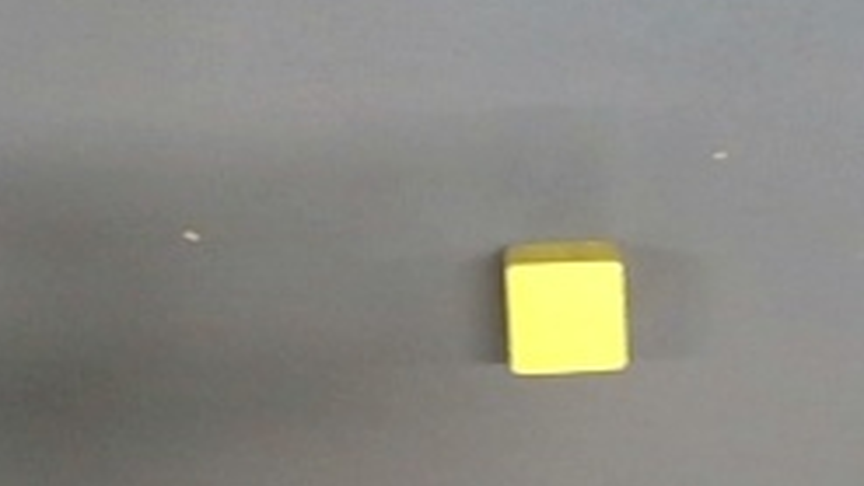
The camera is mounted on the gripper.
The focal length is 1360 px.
In this image, is the yellow block at pixel (564, 284) narrower than 70 mm?
1) Yes
2) No
Answer: 1) Yes
